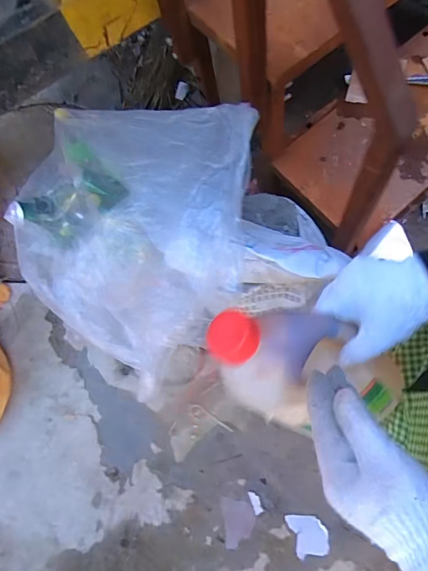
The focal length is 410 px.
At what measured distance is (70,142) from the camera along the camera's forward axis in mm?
1035

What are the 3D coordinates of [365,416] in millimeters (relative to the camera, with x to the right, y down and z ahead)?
(113, 95, 308)

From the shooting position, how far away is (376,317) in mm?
381

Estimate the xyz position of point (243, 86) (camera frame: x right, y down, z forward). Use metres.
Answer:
(0.065, -0.440, 0.864)

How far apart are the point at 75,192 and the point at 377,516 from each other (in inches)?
37.93

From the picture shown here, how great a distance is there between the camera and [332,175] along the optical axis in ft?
3.33

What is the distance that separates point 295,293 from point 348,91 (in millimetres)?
614

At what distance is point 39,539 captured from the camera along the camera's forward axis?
1223 millimetres

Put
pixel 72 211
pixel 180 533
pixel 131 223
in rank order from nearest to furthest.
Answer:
pixel 131 223 → pixel 72 211 → pixel 180 533

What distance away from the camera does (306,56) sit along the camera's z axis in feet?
2.42

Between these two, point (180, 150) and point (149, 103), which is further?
point (149, 103)

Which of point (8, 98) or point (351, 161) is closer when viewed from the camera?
point (8, 98)

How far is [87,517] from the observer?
3.985ft

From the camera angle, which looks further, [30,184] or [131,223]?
[30,184]

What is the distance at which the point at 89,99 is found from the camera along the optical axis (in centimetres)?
158.1

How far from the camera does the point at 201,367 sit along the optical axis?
1.27 meters

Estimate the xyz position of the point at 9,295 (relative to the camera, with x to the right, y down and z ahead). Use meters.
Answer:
(-0.647, 0.019, 1.413)

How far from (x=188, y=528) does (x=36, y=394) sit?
571mm

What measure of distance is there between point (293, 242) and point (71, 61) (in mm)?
588

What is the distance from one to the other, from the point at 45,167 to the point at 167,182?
1.600ft

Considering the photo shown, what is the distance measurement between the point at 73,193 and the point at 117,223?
0.921 feet

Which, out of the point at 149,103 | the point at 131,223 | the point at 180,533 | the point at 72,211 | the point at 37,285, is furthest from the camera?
the point at 149,103

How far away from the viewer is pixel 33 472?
126.8 centimetres
